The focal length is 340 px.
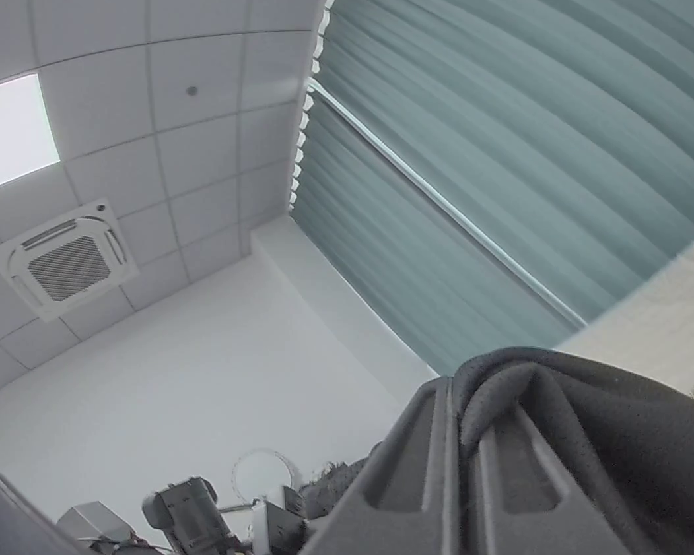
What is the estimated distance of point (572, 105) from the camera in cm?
114.1

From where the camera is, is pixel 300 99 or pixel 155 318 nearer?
pixel 300 99

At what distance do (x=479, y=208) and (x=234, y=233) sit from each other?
8.223 feet

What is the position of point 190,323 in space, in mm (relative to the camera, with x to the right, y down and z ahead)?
(-1510, 464, 3371)

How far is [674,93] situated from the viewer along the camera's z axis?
779 millimetres

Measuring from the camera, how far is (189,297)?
11.475 feet

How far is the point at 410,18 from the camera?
1540mm

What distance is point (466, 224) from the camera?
1959mm

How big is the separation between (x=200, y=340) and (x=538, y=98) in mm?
3338

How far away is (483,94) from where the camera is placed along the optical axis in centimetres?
145.4

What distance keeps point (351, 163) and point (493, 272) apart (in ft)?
4.41

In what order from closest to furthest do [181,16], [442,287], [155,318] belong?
[181,16] → [442,287] → [155,318]

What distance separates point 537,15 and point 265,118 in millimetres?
2126

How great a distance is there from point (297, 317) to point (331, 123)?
185.9cm

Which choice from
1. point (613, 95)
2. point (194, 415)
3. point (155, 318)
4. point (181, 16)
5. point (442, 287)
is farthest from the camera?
point (155, 318)

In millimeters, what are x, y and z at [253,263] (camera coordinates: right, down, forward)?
(-1000, -127, 3763)

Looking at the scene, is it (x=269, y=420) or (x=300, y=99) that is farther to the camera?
(x=269, y=420)

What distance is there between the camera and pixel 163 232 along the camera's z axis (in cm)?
285.2

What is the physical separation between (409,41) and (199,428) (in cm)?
328.9

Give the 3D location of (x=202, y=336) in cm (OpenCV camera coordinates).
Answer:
(-136.7, 57.7, 331.3)

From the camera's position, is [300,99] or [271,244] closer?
[300,99]

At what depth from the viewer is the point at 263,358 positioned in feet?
10.69

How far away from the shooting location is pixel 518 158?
4.882ft
